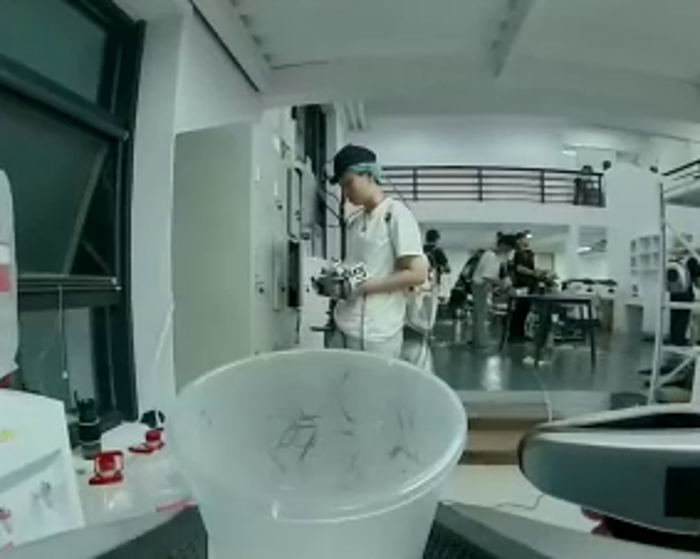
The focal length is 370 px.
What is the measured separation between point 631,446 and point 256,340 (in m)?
1.657

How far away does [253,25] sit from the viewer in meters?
2.331

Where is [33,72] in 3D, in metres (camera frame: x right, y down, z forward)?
(-1.175, -0.836, 1.071)

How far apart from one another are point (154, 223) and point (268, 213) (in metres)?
0.563

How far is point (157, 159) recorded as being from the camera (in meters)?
1.682

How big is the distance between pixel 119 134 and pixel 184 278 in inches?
31.70

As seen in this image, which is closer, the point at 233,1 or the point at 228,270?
the point at 228,270

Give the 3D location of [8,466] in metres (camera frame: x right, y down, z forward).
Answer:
(-0.612, 0.322, 0.461)

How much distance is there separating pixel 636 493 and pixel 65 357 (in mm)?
2294

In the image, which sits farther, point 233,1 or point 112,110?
point 233,1

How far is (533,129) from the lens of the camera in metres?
7.185

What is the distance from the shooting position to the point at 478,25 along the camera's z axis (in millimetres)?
2389

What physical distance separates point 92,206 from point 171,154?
1.607 ft

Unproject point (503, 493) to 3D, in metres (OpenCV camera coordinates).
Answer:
(0.827, 1.097, 1.708)

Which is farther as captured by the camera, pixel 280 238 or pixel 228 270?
pixel 280 238

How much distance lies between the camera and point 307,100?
2.934 metres

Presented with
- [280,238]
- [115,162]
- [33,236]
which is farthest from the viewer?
[280,238]

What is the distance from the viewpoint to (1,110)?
103.5 cm

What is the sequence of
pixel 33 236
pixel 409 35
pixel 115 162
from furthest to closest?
1. pixel 409 35
2. pixel 115 162
3. pixel 33 236

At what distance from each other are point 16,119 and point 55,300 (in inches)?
29.76

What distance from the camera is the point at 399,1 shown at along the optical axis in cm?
218.2

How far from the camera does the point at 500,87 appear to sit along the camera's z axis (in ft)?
9.177

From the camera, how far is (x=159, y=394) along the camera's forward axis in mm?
1627
